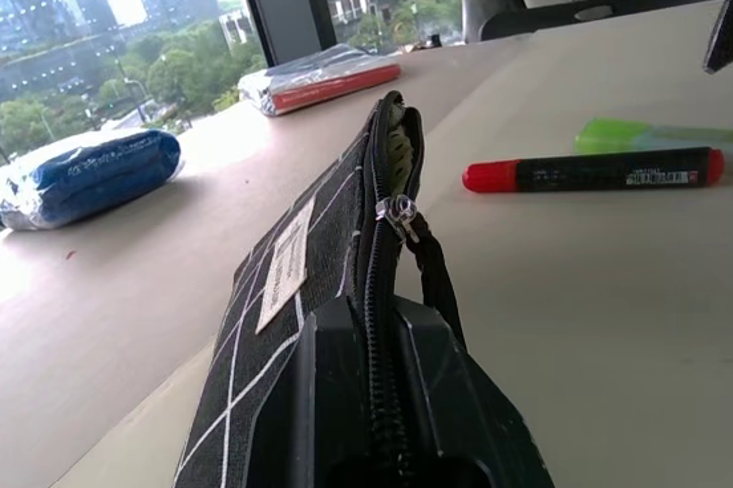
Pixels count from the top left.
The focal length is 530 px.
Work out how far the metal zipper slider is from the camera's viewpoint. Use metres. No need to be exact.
0.10 m
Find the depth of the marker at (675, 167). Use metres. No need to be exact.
0.25 m
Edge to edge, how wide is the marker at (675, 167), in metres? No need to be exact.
0.02 m
